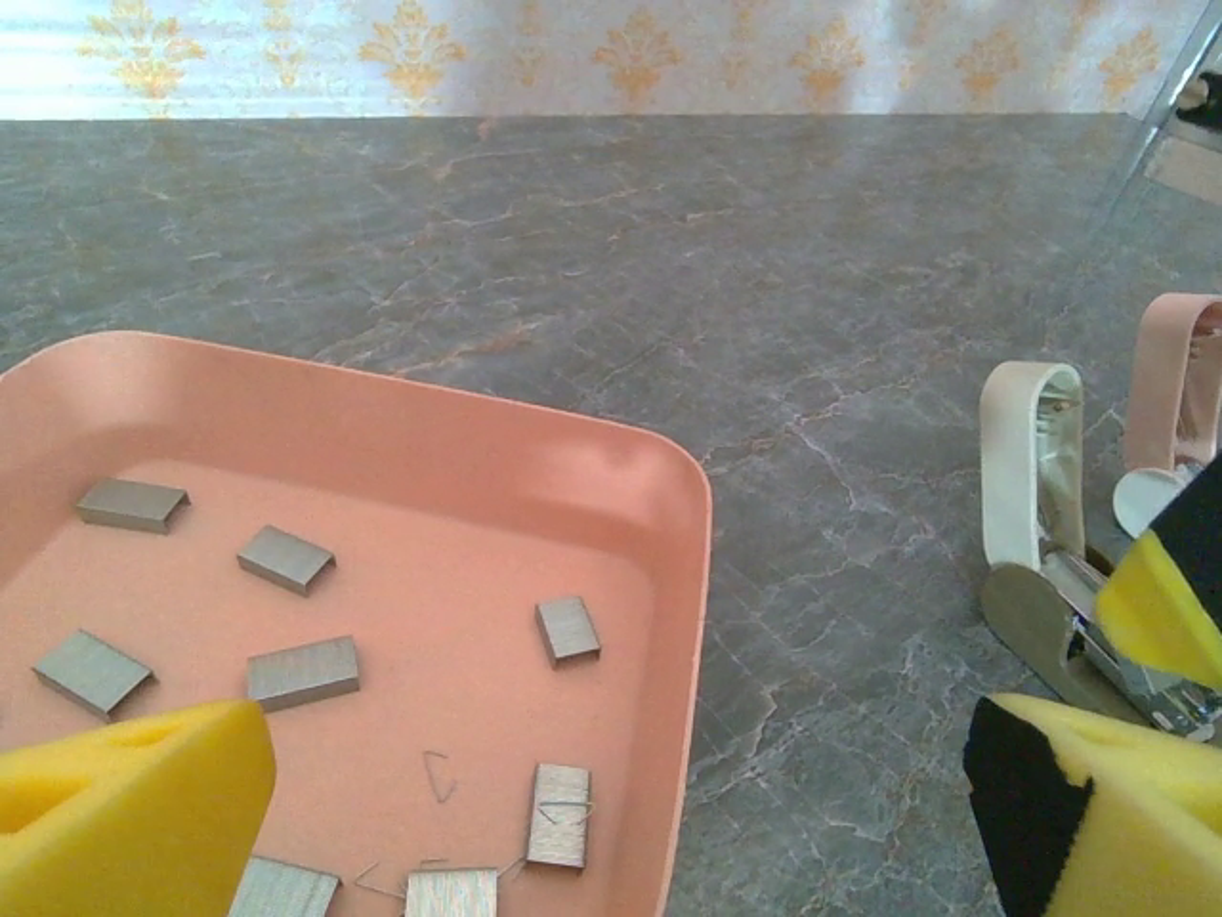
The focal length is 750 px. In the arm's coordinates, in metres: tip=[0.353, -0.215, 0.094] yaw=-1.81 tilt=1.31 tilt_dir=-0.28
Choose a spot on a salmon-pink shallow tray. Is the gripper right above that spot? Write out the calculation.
Salmon-pink shallow tray: at (464, 507)
Where the gripper would land: below the image
Error right in the image: about -0.033 m
Error up in the image: about 0.108 m
Image right, in the arm's axes = (cos(yaw), sin(yaw)) = (cos(-1.81), sin(-1.81)) = (-0.237, -0.972)
Image up, in the arm's axes = (-sin(yaw), cos(yaw)) = (0.972, -0.237)
Move = error right * image right + error up * image up = -0.033 * (-0.237, -0.972) + 0.108 * (0.972, -0.237) = (0.113, 0.006) m
New position = tip + move = (0.353, -0.215) + (0.113, 0.006) = (0.466, -0.209) m
Distance to move = sqrt(0.113^2 + 0.006^2) = 0.113 m
Lined up (within 0.02 m)? 0.113 >= 0.02, so no
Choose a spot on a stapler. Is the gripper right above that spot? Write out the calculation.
Stapler: at (1045, 581)
Where the gripper would land: below the image
Error right in the image: about 0.122 m
Error up in the image: about 0.080 m
Image right, in the arm's axes = (cos(yaw), sin(yaw)) = (cos(-1.81), sin(-1.81)) = (-0.237, -0.972)
Image up, in the arm's axes = (-sin(yaw), cos(yaw)) = (0.972, -0.237)
Move = error right * image right + error up * image up = 0.122 * (-0.237, -0.972) + 0.080 * (0.972, -0.237) = (0.049, -0.138) m
New position = tip + move = (0.353, -0.215) + (0.049, -0.138) = (0.402, -0.353) m
Distance to move = sqrt(0.049^2 + (-0.138)^2) = 0.146 m
Lined up (within 0.02 m)? 0.146 >= 0.02, so no
